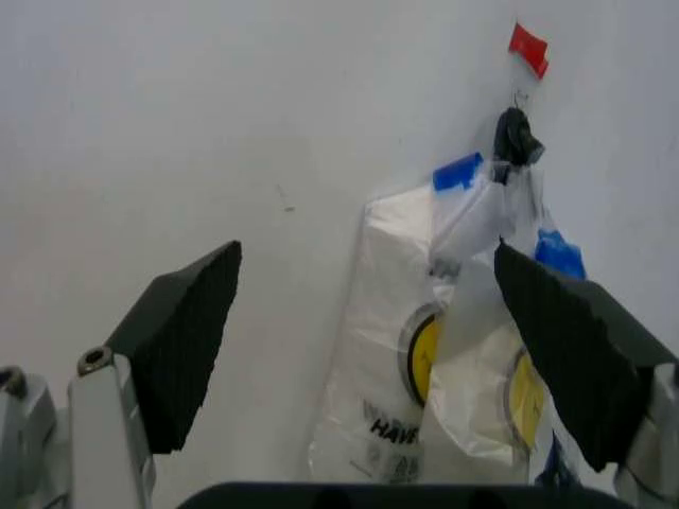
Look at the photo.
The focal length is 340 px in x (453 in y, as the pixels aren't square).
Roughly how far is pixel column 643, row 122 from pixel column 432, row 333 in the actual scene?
My estimate is 388 mm.
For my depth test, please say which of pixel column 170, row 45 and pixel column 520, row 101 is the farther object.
Pixel column 520, row 101 is the more distant one.
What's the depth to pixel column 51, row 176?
The depth is 362 mm.
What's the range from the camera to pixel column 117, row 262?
Around 394 mm.
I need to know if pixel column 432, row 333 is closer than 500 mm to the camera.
yes
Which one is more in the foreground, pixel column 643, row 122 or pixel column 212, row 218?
Looks like pixel column 212, row 218.
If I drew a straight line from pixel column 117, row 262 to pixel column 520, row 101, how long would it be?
Roughly 515 mm in a straight line.
